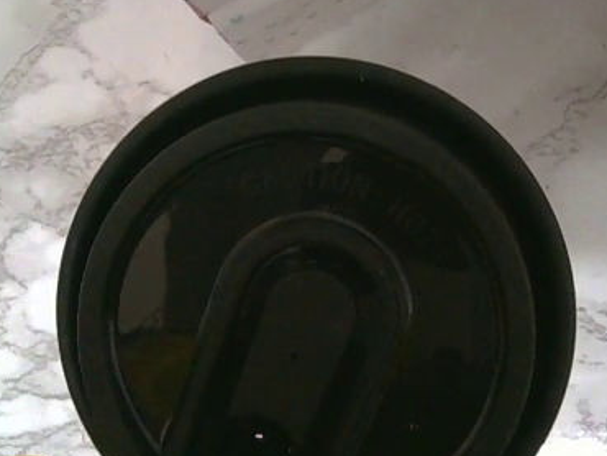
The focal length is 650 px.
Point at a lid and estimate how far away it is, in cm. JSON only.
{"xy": [317, 294], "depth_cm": 9.3}
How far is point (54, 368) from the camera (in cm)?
22.7
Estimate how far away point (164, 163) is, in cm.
9.7
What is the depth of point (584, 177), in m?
0.214
